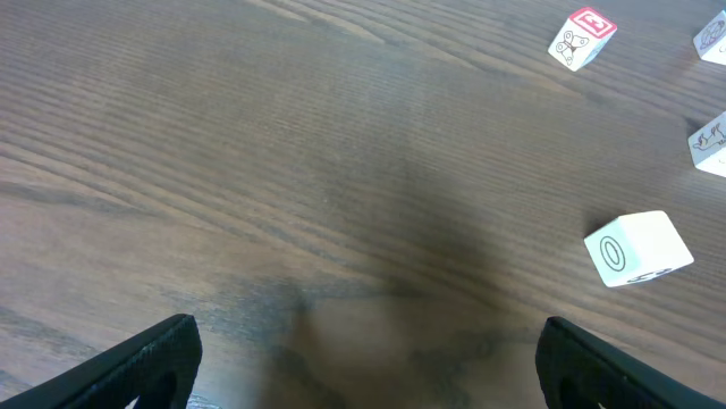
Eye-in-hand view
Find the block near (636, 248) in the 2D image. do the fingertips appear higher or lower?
Lower
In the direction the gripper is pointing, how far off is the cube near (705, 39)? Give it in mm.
Approximately 288 mm
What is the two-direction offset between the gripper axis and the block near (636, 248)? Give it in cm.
13.7 cm right, 2.8 cm down
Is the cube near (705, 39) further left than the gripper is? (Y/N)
N
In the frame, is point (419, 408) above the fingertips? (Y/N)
N
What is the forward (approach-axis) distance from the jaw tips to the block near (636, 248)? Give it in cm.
Approximately 8.5 cm
